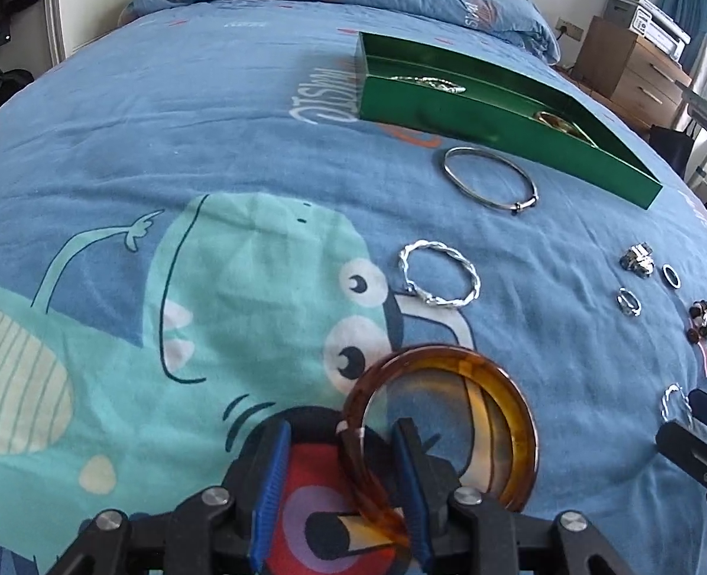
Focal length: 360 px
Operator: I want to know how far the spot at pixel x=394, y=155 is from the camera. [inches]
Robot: About 8.6 inches
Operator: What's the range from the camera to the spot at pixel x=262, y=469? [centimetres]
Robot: About 8.3 centimetres
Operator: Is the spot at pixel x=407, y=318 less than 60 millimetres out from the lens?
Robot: No
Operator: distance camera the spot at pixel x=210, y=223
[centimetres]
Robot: About 16.0 centimetres
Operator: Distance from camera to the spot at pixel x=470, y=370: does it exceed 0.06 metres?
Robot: Yes
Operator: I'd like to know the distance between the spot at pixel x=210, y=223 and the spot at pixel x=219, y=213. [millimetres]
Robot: About 8 millimetres
